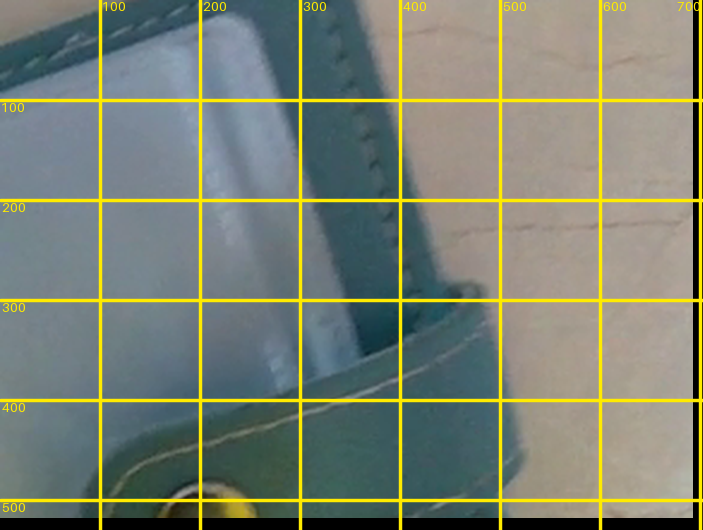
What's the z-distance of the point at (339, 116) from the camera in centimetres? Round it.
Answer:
approximately 10 cm
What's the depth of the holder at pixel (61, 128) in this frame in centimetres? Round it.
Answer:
approximately 9 cm
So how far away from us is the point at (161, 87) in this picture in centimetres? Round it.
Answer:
approximately 10 cm
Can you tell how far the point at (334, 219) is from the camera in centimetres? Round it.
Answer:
approximately 10 cm
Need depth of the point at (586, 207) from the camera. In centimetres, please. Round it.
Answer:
approximately 12 cm
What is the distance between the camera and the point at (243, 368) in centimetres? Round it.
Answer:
approximately 11 cm
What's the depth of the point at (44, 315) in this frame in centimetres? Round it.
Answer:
approximately 10 cm
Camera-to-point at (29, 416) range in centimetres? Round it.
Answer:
approximately 10 cm
